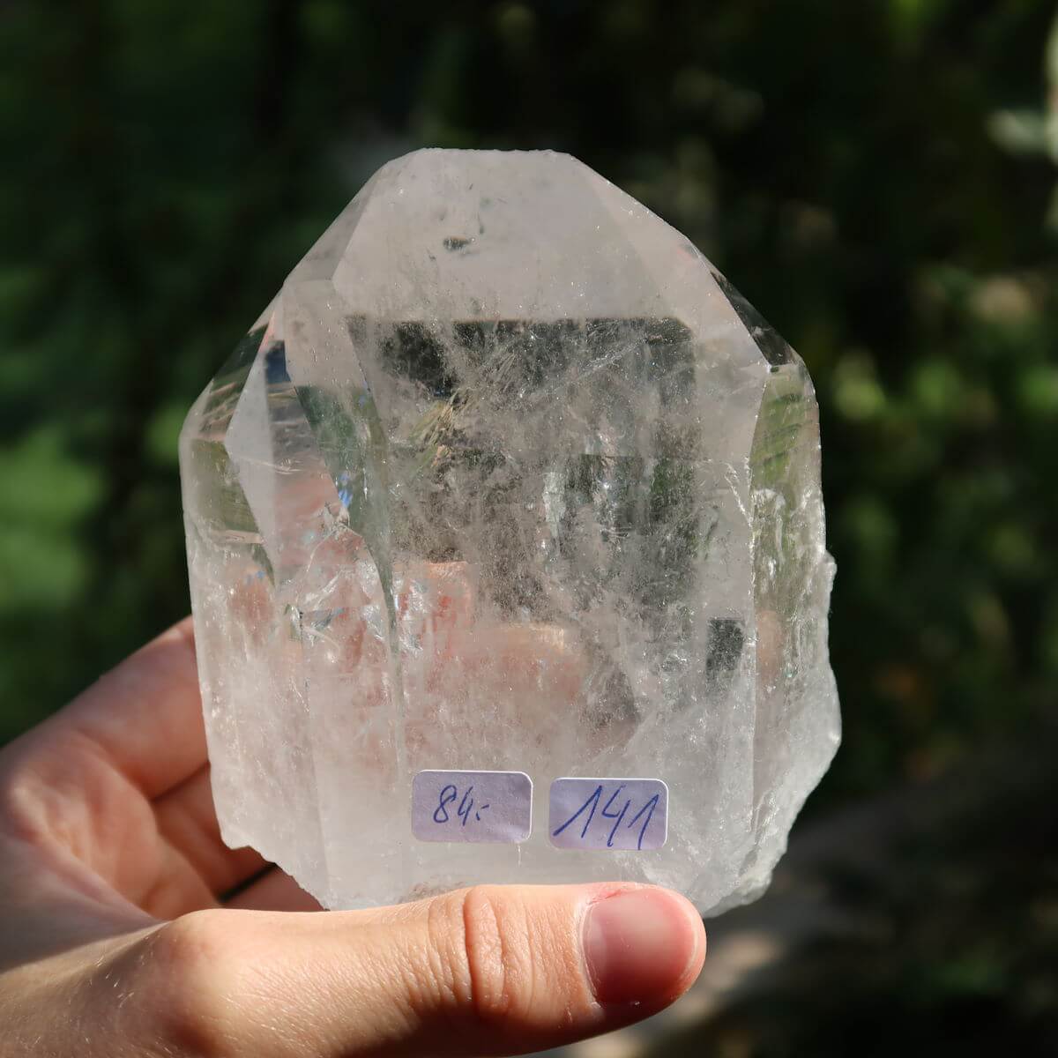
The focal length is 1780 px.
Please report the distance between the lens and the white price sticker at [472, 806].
Close to 261 mm.
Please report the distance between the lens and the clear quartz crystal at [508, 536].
Close to 258 mm.
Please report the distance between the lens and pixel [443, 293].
Close to 256 mm.
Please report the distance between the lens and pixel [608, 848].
Close to 262 mm.
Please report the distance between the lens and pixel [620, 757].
Close to 262 mm.
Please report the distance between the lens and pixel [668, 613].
Close to 260 mm.
